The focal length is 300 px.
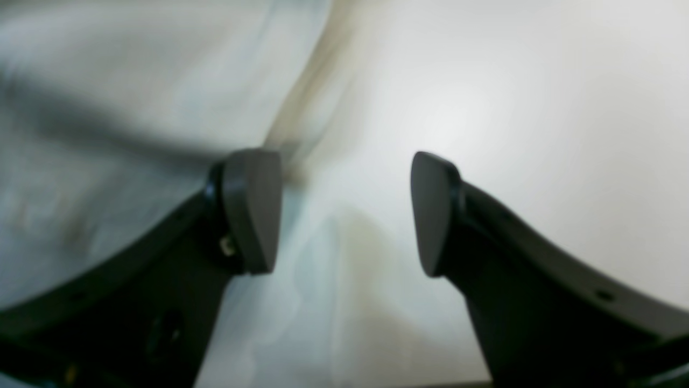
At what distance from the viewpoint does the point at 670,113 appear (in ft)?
0.761

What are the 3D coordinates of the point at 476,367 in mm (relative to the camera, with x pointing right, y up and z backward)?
(94, -123, -210)

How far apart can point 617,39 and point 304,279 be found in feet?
0.923

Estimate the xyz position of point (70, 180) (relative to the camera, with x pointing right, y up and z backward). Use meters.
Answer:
(-0.136, 0.007, -0.145)

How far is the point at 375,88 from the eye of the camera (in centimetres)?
17.4

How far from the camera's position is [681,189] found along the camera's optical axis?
0.794 ft

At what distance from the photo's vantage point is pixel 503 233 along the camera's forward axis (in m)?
0.068

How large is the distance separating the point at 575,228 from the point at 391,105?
0.168m

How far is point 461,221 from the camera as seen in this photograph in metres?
0.078

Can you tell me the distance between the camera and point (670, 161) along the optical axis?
23.6cm

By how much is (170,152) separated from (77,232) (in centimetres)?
6.1

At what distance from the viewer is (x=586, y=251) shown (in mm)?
222

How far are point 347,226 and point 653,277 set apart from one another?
0.895 ft

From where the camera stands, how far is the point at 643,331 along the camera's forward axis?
43 mm

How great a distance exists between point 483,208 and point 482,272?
0.65 inches

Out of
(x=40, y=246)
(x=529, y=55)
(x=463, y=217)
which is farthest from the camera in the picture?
(x=529, y=55)

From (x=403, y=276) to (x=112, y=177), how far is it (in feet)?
0.562

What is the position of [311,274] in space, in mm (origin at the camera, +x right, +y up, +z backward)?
(-20, -46, -173)

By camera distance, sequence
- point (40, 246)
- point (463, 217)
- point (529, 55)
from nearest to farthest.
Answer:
point (463, 217) < point (40, 246) < point (529, 55)

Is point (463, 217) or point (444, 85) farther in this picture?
point (444, 85)

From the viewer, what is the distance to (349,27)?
0.168 metres

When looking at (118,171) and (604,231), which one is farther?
(604,231)

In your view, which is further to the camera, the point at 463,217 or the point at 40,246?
the point at 40,246
